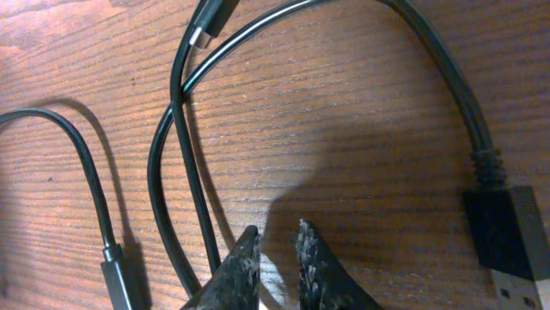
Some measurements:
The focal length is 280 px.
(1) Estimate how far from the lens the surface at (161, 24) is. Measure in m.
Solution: 0.126 meters
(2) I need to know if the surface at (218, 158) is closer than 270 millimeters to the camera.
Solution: Yep
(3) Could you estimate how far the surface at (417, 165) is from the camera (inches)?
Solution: 3.3 inches
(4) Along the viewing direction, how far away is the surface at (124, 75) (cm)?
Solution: 13.4 centimeters
